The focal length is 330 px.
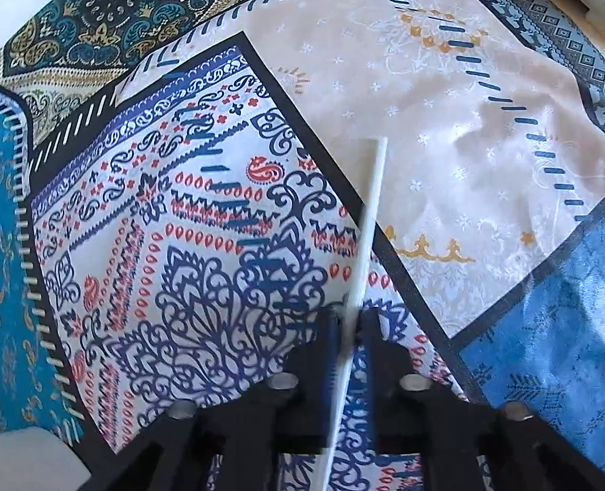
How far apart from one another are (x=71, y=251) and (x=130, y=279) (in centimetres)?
4.7

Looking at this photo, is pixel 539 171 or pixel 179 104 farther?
pixel 179 104

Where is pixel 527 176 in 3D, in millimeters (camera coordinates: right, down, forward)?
(107, -33, 129)

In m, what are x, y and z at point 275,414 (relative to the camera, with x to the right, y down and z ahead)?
(-0.007, 0.039, 0.069)

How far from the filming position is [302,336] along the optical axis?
12.8 centimetres

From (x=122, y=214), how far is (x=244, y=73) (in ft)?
0.313

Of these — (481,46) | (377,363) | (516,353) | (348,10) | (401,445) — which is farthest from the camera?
(348,10)

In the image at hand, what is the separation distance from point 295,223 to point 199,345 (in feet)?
0.217

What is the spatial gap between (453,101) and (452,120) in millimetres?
12

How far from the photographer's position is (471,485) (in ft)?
0.140

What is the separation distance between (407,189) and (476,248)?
0.040 m

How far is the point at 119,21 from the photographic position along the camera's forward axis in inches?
6.36

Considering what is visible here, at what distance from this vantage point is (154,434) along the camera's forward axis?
0.196 feet

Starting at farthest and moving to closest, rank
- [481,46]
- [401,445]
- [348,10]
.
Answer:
[348,10]
[481,46]
[401,445]

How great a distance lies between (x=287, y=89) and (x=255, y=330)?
0.113m

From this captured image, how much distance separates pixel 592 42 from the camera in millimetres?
145

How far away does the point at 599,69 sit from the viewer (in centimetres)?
13.9

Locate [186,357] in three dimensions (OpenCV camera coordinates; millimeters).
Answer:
(-51, 48, 131)

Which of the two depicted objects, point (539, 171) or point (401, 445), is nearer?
point (401, 445)

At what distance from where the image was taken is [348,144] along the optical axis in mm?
139

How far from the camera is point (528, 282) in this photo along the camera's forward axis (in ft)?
0.397

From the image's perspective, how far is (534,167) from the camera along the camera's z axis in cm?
13.0
